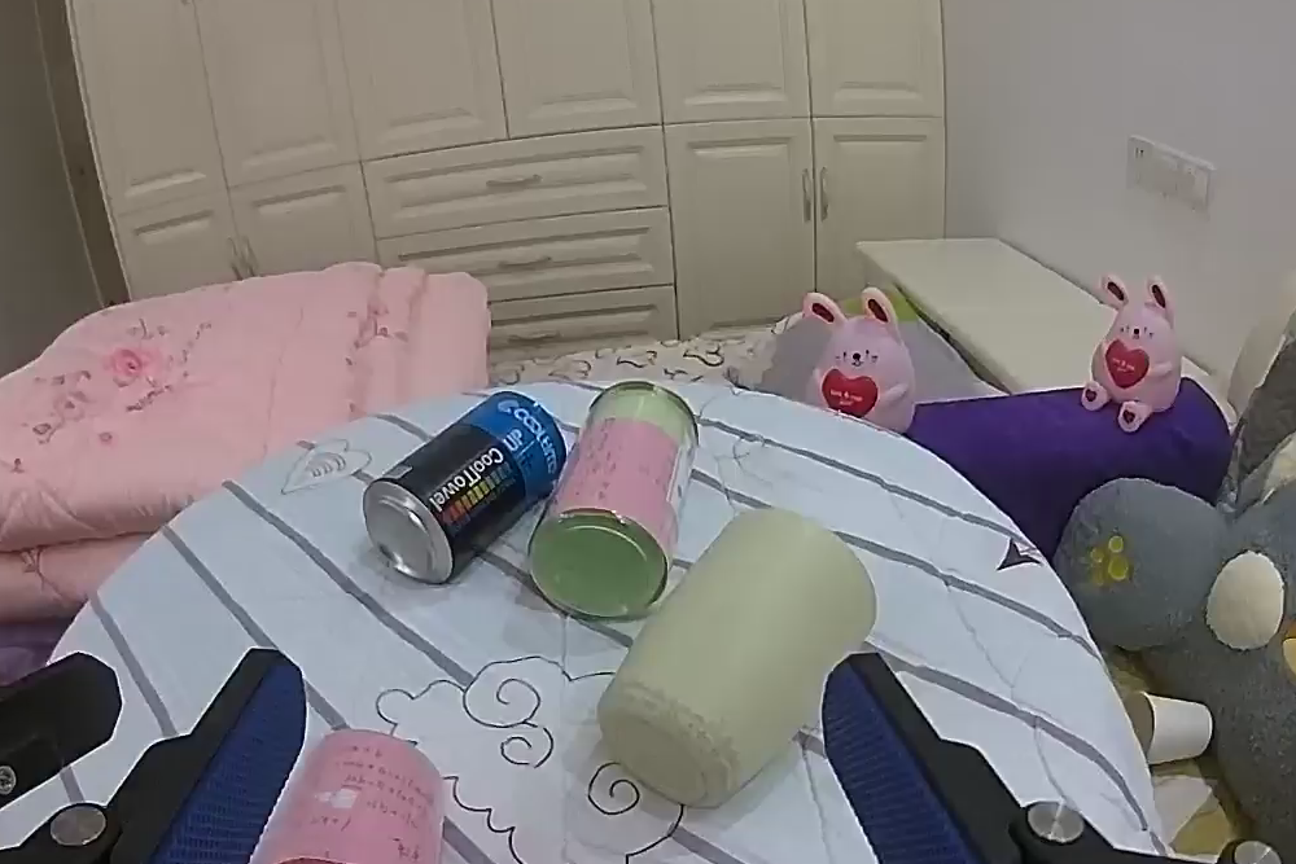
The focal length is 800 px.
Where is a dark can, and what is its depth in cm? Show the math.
Pixel: (498, 459)
Opposite edges: (382, 552), (555, 422)
Span in the image = sqrt((555 - 382)^2 + (552 - 422)^2) = 216 px
True span ≈ 12.2 cm
Depth = focal length * true span / span in the image = 800 * 12.2 / 216 = 45.2 cm
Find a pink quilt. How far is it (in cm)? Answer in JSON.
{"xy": [44, 482], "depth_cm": 89.0}
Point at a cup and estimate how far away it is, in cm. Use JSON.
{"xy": [354, 845], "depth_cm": 21.2}
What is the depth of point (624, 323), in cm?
216.9
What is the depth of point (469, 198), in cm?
200.0
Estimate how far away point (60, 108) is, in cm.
285.6
